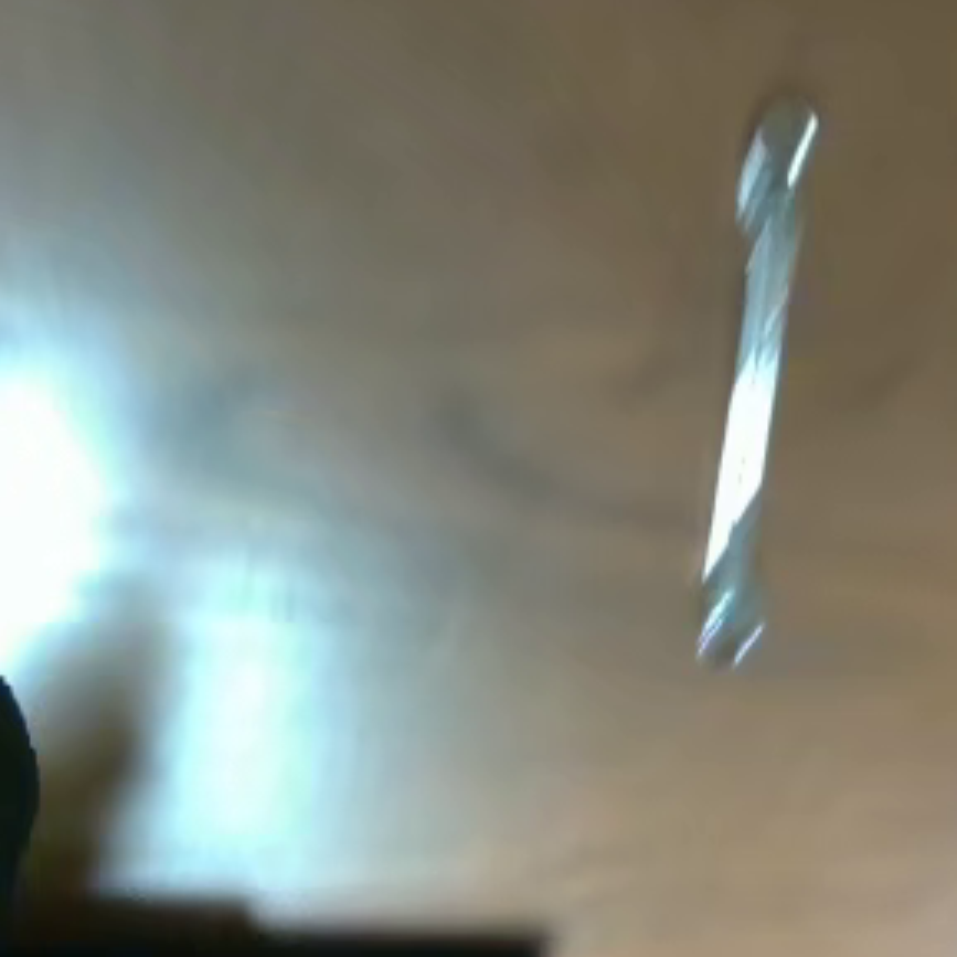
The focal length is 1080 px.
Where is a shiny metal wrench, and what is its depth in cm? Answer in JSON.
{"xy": [769, 187], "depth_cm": 30.9}
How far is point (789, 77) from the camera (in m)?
0.30
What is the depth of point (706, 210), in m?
0.31
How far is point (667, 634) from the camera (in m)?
0.35
